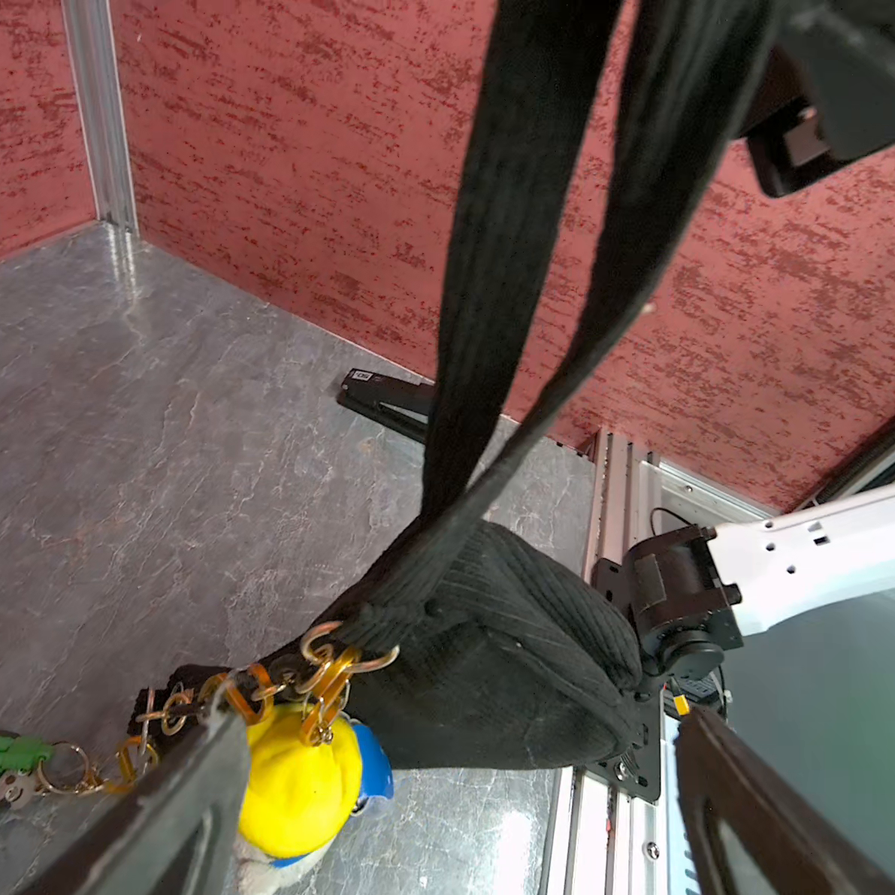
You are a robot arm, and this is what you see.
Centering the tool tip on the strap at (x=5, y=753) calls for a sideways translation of 26.0 cm to the left.
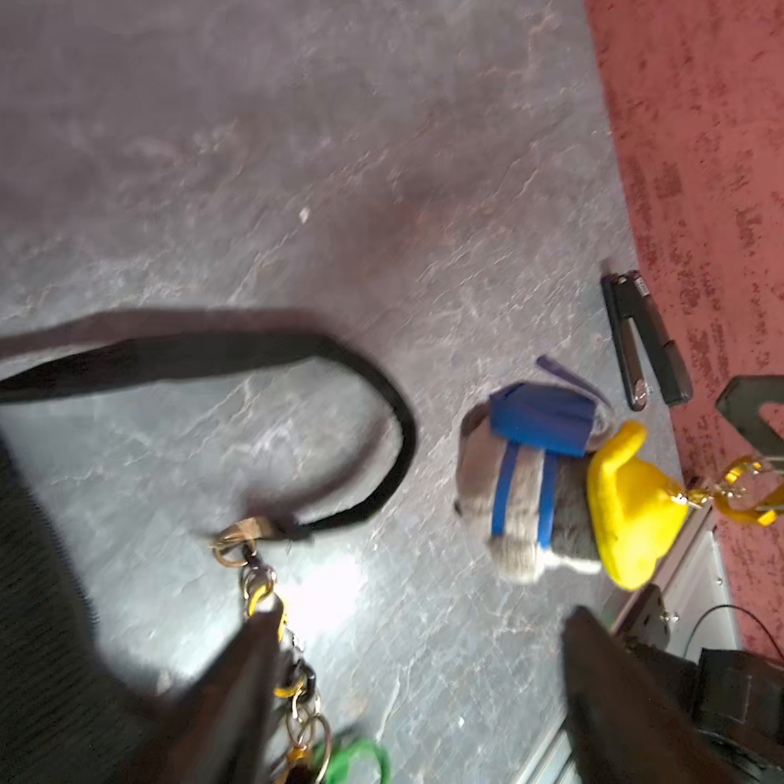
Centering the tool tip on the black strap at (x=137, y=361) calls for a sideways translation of 13.3 cm to the left.
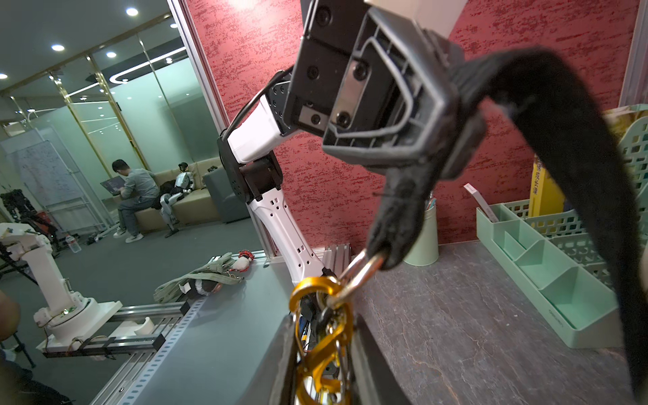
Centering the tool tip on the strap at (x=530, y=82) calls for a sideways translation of 4.9 cm to the right.
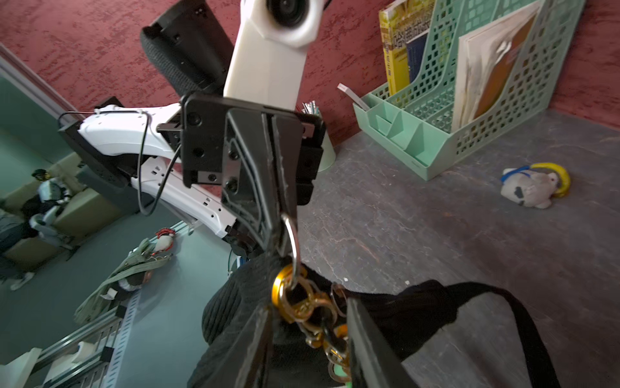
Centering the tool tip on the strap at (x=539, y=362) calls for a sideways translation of 29.3 cm to the right.
